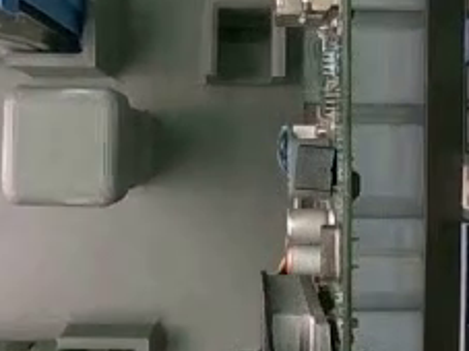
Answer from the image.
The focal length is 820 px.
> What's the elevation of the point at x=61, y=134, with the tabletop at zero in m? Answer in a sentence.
Its height is 0.142 meters.
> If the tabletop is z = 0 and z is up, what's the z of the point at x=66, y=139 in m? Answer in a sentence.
Its height is 0.142 meters.
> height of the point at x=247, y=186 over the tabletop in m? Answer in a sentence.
It's 0.000 meters up.
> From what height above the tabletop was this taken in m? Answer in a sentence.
The camera is at 0.334 meters.
